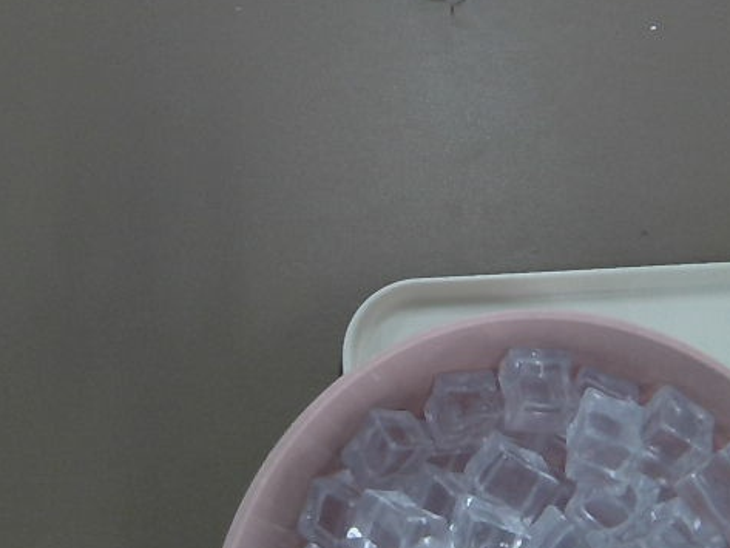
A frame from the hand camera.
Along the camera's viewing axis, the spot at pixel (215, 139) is 36.2 cm out.
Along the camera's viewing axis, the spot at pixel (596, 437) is 22.9 cm out.
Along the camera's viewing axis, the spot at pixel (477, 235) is 34.2 cm out.
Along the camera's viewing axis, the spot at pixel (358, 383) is 23.5 cm out.
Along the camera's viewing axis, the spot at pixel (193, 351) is 32.6 cm out.
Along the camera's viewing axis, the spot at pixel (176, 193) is 35.2 cm out.
